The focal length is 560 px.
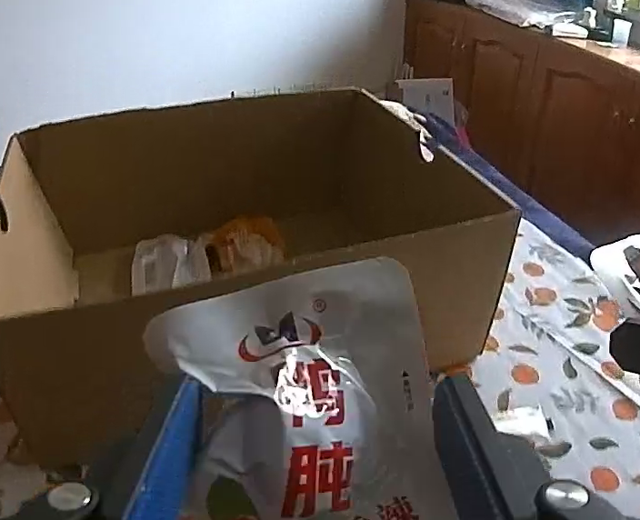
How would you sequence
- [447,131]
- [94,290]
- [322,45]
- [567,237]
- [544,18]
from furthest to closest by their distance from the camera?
1. [322,45]
2. [544,18]
3. [447,131]
4. [567,237]
5. [94,290]

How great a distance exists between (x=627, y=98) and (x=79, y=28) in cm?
175.1

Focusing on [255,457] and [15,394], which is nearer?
[255,457]

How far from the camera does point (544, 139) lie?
167.0cm

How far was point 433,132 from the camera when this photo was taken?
137.0 centimetres

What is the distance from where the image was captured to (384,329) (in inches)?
5.14

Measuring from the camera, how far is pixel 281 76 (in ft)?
6.949

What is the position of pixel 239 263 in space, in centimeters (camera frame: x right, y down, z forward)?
(-6.3, 0.3, 43.7)

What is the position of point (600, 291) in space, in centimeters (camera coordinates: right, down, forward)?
(24.8, 2.9, 45.0)

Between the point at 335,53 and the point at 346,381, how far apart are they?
7.243 ft

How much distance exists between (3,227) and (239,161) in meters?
0.218

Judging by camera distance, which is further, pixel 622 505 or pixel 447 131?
pixel 447 131

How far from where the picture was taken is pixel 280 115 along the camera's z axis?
465 mm

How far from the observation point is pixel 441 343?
0.352m

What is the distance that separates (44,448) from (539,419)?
29.9 cm

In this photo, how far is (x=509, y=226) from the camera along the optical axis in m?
0.315

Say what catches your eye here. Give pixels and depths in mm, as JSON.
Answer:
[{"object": "white packet", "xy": [162, 261], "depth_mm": 428}, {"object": "open cardboard box", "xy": [107, 370], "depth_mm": 258}, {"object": "wooden cabinet", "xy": [614, 115], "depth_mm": 1378}, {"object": "orange packet", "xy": [248, 238], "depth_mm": 464}]

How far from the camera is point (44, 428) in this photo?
266 millimetres
